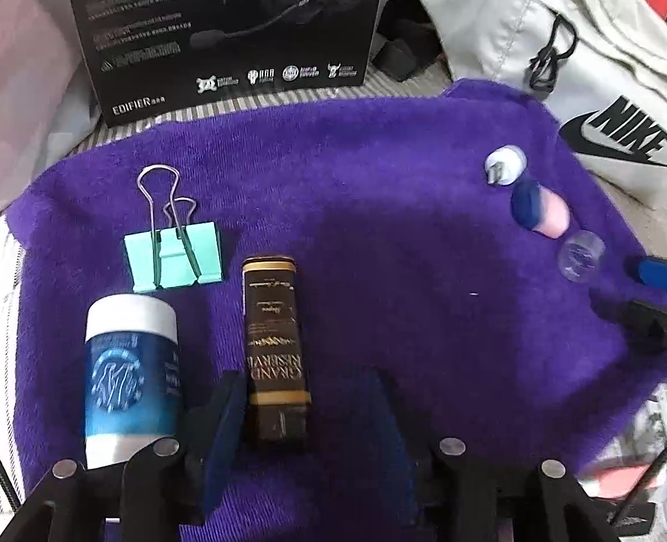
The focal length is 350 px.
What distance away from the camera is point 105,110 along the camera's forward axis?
19.5 centimetres

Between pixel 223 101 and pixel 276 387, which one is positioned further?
pixel 223 101

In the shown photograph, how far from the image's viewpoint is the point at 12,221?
0.12 meters

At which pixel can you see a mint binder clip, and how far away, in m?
(173, 260), 0.140 m

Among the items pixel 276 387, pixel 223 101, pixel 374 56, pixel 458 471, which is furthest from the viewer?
pixel 374 56

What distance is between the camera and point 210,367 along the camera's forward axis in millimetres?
129

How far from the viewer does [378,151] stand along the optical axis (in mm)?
201

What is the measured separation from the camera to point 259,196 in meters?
0.18

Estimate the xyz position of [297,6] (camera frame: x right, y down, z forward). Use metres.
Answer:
(-0.021, -0.181, 0.188)

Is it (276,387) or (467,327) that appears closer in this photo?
(276,387)

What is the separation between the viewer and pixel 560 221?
0.601ft

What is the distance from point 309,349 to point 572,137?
270mm

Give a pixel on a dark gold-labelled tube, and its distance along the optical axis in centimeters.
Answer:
(274,345), 12.8 centimeters

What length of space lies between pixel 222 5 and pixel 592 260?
0.27 m

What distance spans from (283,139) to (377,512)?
0.18 metres

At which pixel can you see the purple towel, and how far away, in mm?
(372, 214), 182 mm

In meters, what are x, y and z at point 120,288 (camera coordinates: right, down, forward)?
(-0.097, 0.007, 0.139)

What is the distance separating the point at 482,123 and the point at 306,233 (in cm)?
15.1

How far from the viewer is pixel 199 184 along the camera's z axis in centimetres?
17.2

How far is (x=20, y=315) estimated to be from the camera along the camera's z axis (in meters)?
0.10
